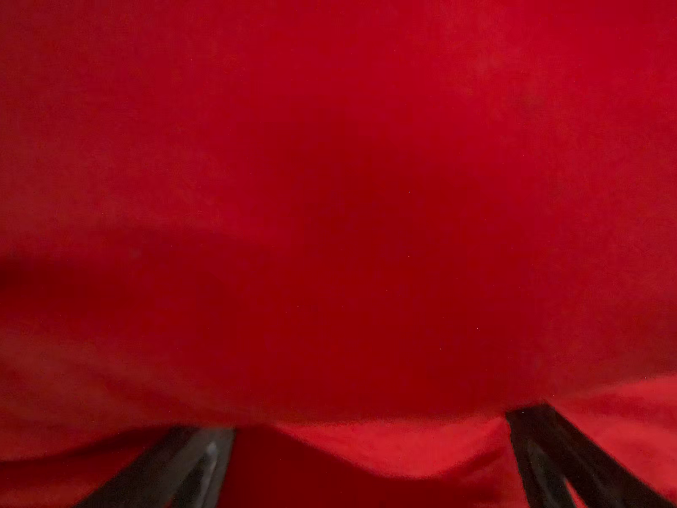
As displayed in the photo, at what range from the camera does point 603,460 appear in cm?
5.9

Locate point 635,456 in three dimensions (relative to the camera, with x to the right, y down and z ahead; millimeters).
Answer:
(126, 80, 110)

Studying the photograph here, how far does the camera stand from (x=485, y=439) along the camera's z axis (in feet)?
0.352

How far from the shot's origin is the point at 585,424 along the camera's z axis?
110mm

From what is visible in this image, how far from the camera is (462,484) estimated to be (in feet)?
0.377

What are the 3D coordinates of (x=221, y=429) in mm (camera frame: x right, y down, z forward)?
(-36, 51, 94)

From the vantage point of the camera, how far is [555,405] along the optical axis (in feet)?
0.352

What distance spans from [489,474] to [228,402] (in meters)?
0.106

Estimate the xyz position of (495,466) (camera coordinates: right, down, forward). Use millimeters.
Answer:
(64, 80, 111)

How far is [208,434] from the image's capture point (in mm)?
88

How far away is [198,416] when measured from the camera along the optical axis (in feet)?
0.281

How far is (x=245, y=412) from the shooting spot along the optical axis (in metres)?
0.091

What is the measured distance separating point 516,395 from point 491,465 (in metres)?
0.042

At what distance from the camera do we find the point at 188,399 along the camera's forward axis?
0.286 feet
